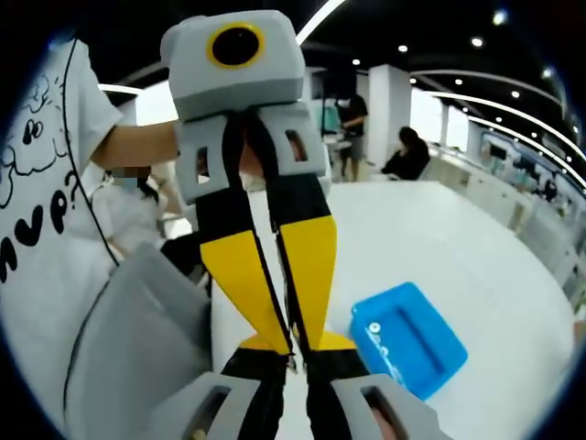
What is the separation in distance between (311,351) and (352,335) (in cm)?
22.4

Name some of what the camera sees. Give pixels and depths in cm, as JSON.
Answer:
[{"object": "container", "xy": [407, 338], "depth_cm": 23.6}]

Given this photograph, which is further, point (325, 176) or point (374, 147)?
point (374, 147)

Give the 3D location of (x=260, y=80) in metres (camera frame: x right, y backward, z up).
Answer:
(-0.016, -0.068, 0.070)

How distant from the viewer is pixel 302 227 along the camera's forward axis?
0.074 m

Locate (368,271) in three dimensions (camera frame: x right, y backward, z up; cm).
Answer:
(14.8, -37.3, -7.9)

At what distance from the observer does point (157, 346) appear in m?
0.178

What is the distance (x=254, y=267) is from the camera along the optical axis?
0.071m

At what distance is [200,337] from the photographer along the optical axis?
0.261 meters

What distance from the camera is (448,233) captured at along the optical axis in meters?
0.477

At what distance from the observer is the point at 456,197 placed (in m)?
0.729

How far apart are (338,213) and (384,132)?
350.5 cm

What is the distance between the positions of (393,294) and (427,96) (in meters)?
5.433

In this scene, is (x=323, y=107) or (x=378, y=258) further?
(x=323, y=107)

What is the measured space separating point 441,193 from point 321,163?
3.236ft

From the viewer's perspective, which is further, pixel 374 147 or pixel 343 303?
pixel 374 147

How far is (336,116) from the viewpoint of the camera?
1.546 meters

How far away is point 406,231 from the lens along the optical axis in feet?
1.615
